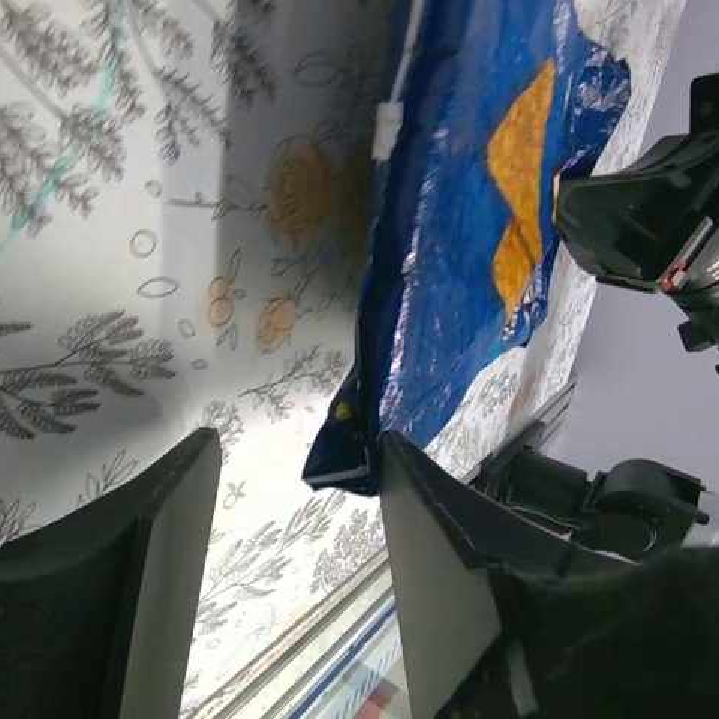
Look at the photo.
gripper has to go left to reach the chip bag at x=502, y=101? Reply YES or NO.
NO
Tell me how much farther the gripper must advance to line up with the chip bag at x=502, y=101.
9.1 cm
